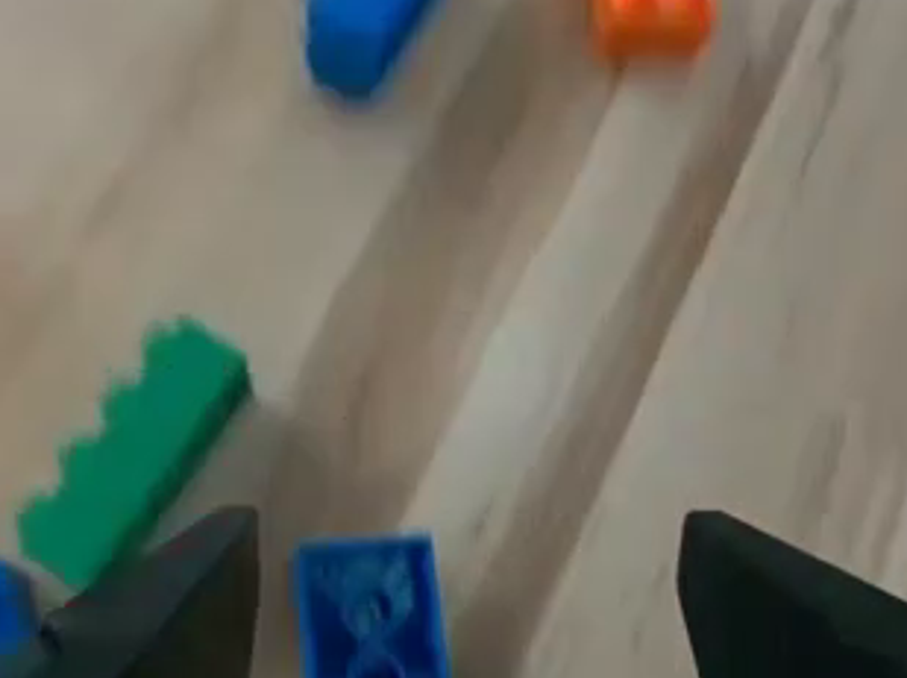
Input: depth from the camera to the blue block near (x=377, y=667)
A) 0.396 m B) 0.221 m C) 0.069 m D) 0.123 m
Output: B
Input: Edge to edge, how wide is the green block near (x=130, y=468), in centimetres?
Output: 2.3 cm
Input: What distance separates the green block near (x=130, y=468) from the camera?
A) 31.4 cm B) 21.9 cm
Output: B
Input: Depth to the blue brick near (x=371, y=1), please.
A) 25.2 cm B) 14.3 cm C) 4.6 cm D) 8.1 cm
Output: A
